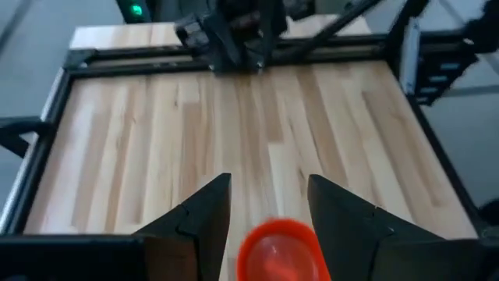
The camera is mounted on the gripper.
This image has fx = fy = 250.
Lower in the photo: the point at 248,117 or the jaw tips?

the jaw tips

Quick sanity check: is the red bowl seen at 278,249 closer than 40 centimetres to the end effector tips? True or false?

true

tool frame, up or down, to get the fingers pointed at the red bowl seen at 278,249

down

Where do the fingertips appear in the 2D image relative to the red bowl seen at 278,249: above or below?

above

